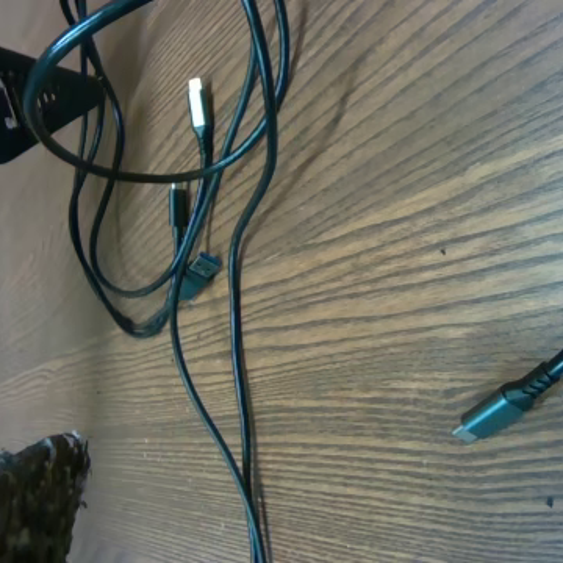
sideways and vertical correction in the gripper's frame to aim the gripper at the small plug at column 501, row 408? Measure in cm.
5.0 to the right, 3.4 down
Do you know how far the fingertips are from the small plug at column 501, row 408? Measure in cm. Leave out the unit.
8.5
